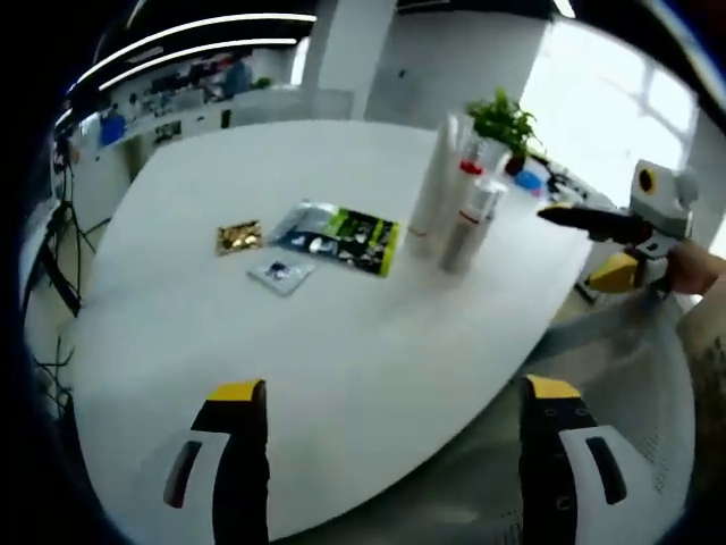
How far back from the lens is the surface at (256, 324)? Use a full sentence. From the viewpoint of this photo, the surface at (256, 324) is 0.195 metres away.
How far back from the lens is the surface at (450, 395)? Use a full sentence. From the viewpoint of this photo, the surface at (450, 395) is 0.189 metres away.
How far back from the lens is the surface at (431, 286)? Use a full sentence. From the viewpoint of this photo, the surface at (431, 286) is 0.281 metres away.
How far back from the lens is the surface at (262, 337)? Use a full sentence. From the viewpoint of this photo, the surface at (262, 337) is 0.188 metres away.
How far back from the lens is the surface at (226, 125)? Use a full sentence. From the viewpoint of this photo, the surface at (226, 125) is 1.389 metres away.
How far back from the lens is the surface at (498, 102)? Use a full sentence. From the viewpoint of this photo, the surface at (498, 102) is 0.771 metres away.
